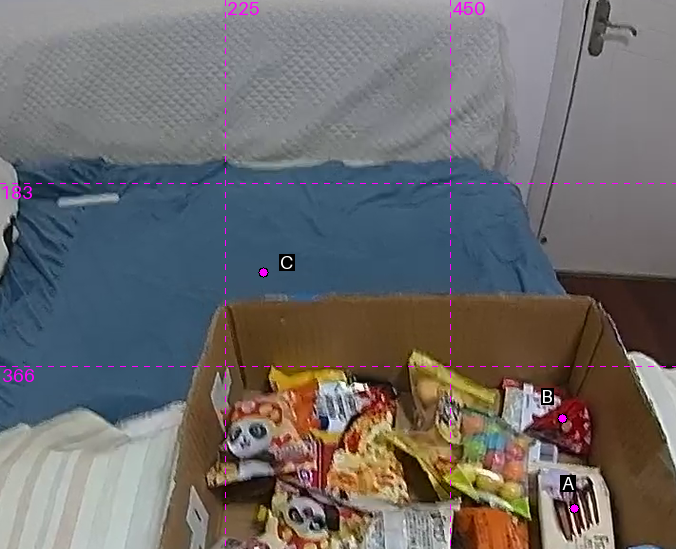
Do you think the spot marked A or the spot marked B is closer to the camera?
The spot marked A is nearer the lens.
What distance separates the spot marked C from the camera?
The spot marked C sits about 1.257 m away.
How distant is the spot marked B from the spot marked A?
About 0.084 m apart.
